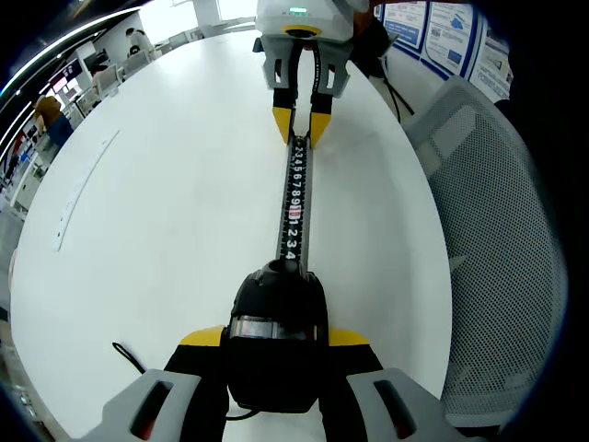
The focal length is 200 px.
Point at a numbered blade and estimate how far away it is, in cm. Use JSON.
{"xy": [293, 238], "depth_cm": 16.3}
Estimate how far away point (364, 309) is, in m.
0.14
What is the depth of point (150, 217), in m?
0.18
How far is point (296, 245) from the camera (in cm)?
16.0
